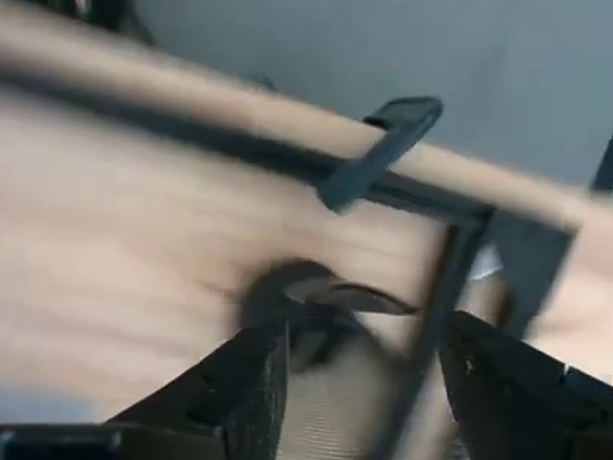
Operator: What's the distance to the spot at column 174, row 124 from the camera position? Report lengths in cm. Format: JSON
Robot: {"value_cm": 28}
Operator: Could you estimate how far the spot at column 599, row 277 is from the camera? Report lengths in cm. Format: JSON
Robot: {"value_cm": 34}
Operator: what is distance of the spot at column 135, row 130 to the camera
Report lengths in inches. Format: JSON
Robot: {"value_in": 11}
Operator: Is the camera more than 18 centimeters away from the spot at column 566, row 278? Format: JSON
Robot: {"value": true}
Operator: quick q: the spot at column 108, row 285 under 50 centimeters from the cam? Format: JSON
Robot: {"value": true}
